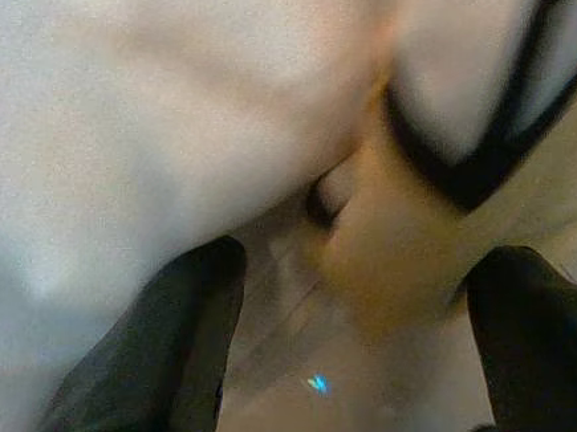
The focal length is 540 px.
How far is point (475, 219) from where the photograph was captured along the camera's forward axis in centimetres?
7.8

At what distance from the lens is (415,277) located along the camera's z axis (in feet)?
0.296

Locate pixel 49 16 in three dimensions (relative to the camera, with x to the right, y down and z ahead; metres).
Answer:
(-0.030, -0.026, 0.070)

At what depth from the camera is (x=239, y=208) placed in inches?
3.33

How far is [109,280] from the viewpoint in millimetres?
81

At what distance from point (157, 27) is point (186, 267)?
3.4cm

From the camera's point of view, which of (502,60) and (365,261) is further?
(365,261)

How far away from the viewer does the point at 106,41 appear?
0.235ft

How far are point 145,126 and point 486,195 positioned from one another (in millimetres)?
49

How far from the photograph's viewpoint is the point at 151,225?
0.264ft

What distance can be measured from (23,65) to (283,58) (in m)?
0.034

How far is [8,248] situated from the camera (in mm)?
78

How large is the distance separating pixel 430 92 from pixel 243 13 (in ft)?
0.089

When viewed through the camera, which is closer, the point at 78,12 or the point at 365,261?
the point at 78,12

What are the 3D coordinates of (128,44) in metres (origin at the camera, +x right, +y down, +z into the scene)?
(-0.021, -0.023, 0.072)

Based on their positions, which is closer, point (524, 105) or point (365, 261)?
point (524, 105)

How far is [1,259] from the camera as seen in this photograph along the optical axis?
7.9 cm

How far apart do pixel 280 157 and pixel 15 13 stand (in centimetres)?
3.9

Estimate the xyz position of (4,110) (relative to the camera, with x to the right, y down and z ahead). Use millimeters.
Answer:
(-38, -14, 74)

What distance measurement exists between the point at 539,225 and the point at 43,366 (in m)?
0.082

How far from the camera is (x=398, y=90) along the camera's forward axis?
0.069 m
